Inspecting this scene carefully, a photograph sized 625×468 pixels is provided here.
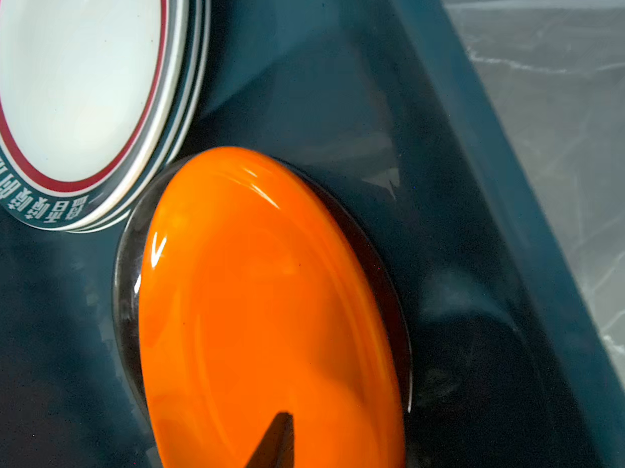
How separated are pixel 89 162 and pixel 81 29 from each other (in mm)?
64

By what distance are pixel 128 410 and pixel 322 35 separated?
0.717 ft

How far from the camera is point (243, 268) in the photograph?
0.417ft

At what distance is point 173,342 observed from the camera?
143 mm

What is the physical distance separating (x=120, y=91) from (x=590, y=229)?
208 mm

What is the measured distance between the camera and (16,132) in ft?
0.676

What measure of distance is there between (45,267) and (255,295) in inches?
6.42

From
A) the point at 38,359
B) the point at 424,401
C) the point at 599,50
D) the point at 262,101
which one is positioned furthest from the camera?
the point at 38,359

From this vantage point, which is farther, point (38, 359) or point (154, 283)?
point (38, 359)

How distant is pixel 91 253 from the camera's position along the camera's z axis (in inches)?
8.65

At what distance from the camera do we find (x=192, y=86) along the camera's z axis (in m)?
0.143

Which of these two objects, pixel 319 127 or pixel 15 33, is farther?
pixel 15 33

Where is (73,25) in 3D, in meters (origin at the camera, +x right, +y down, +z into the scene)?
(-0.122, -0.100, 0.187)

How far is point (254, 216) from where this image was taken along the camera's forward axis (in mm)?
117

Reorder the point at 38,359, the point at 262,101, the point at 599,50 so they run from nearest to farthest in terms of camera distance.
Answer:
the point at 599,50 → the point at 262,101 → the point at 38,359

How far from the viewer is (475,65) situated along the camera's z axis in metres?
0.121

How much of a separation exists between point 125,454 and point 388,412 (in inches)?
7.68

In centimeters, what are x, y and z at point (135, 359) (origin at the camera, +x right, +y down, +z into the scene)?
(-7.6, 5.2, 15.6)

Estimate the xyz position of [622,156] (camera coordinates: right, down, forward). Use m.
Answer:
(0.104, -0.024, 0.104)

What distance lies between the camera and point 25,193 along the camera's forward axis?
0.195 metres

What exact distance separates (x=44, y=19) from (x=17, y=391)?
183 millimetres

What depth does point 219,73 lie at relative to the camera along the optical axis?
166 millimetres

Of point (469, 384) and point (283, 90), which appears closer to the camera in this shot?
point (469, 384)
